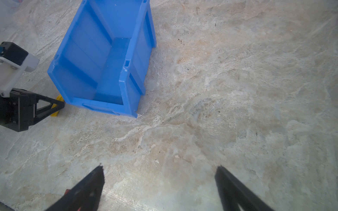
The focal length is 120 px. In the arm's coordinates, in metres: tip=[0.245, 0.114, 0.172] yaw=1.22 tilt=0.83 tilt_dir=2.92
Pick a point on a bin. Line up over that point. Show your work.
Bin: pixel (128, 85)
Spot straight below the gripper: (171, 159)
Error right in the image ≈ -0.065 m
Error up in the image ≈ 0.115 m
Image right, in the arm's axes = (cos(yaw), sin(yaw)) = (cos(1.22), sin(1.22)) = (0.344, 0.939)
Image up, in the arm's axes = (-sin(yaw), cos(yaw)) = (-0.939, 0.344)
Move = error right × image right + error up × image up = -0.065 × (0.344, 0.939) + 0.115 × (-0.939, 0.344) = (-0.130, -0.021) m
New position = tip + move = (0.245, 0.114) + (-0.130, -0.021) = (0.115, 0.093) m
Distance to move = √((-0.130)² + (-0.021)²) = 0.132 m
Lined up to begin with (within 0.02 m)? 0.132 ≥ 0.02, so no
